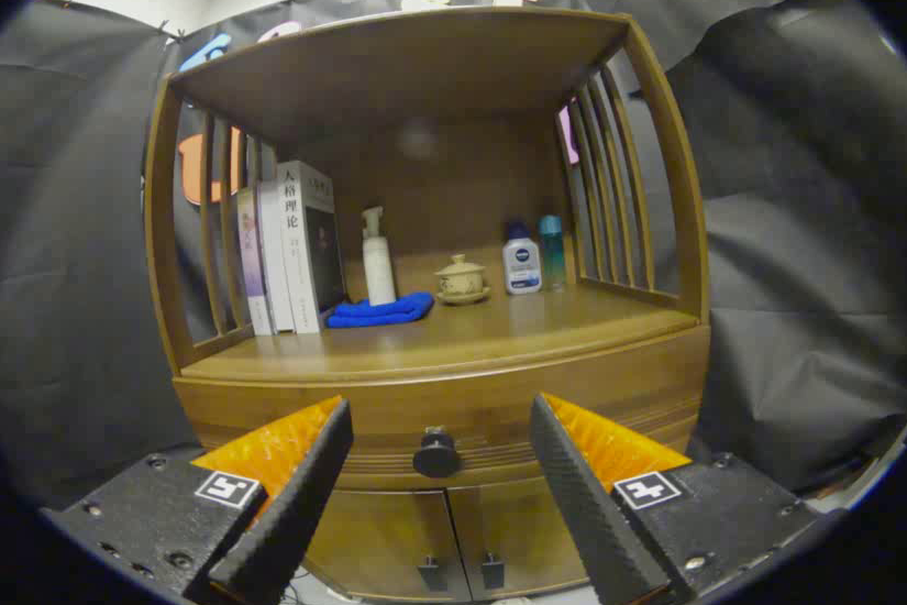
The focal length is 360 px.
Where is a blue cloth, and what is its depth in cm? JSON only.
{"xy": [353, 316], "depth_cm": 51.8}
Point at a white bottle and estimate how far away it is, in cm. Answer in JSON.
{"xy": [373, 248], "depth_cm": 61.0}
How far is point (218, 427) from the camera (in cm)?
27.4
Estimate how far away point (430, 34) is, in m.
0.338
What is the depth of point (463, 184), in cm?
66.7
